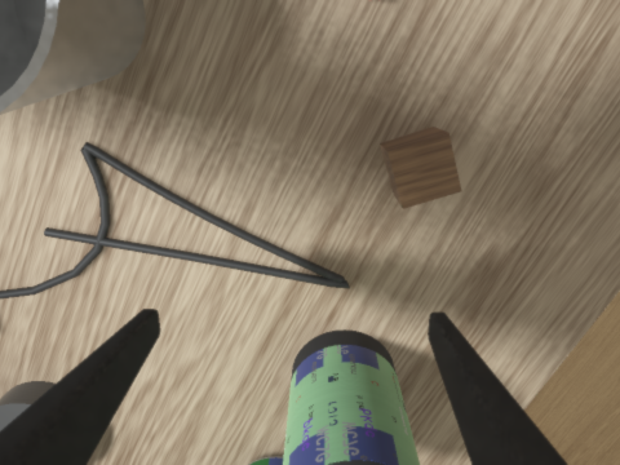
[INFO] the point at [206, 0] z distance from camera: 0.193 m.
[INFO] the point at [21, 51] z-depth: 0.190 m.
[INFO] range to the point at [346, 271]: 0.234 m.
